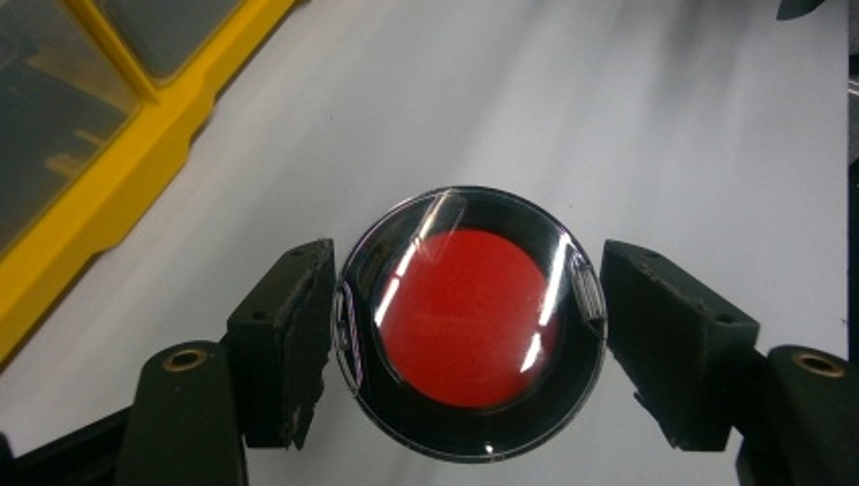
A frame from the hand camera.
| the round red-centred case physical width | 2 inches |
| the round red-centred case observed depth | 3 inches |
